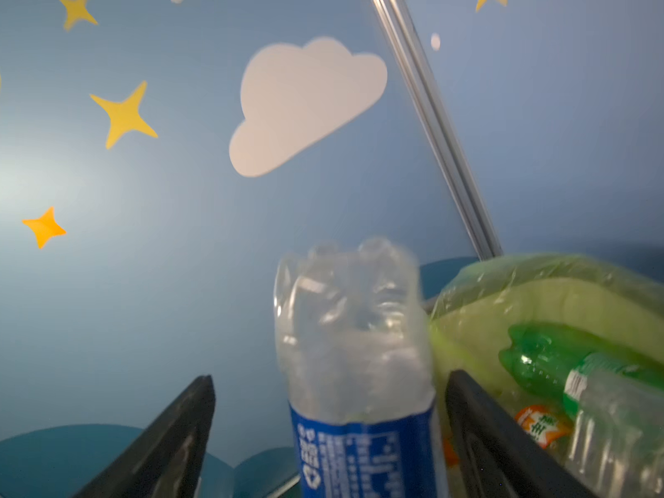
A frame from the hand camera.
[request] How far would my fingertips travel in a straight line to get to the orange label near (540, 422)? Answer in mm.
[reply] 253
